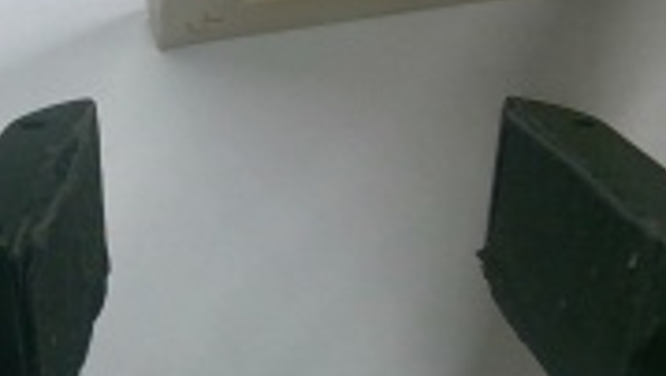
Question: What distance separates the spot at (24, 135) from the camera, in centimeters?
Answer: 9.7 centimeters

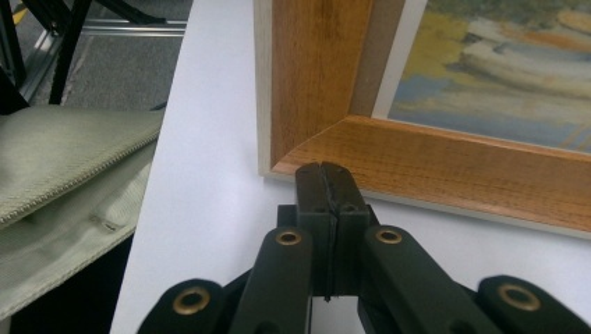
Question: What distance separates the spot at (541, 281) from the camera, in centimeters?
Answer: 10.0 centimeters

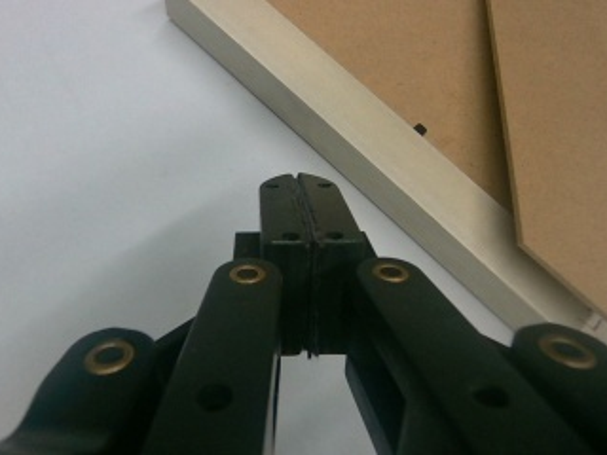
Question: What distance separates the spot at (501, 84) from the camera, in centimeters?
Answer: 17.9 centimeters

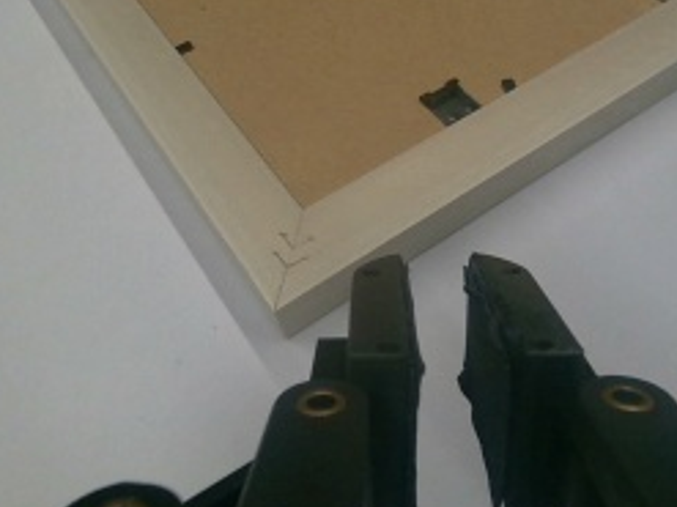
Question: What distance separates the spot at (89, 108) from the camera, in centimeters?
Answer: 22.1 centimeters

